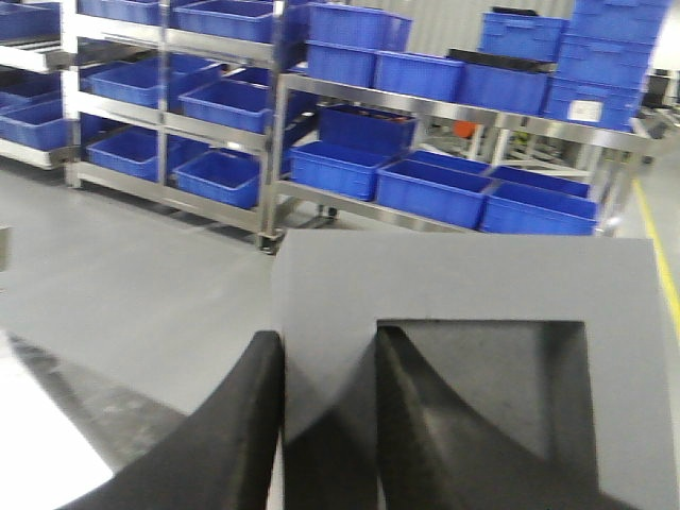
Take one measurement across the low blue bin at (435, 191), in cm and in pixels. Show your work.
True span ~ 46.9 cm
Endpoints: (378, 176), (483, 204)
Span in the image = sqrt((483 - 378)**2 + (204 - 176)**2) = 109 px
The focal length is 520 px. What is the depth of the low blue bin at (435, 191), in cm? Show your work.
Distance = focal length * true span / span in the image = 520 * 46.9 / 109 = 223.7 cm
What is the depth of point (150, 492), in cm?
6.1
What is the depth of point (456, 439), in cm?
7.5
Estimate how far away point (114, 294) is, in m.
2.112
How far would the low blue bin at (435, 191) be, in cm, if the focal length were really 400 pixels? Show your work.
Distance = focal length * true span / span in the image = 400 * 46.9 / 109 = 172.1 cm
